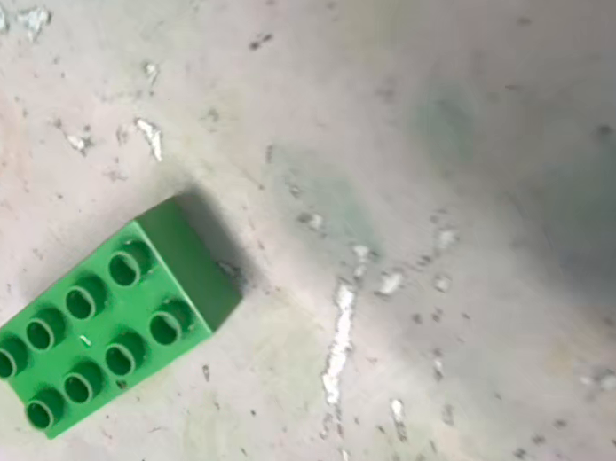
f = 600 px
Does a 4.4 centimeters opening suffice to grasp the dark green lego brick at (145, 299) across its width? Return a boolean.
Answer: True
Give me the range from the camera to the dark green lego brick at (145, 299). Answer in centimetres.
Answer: 14.6 centimeters
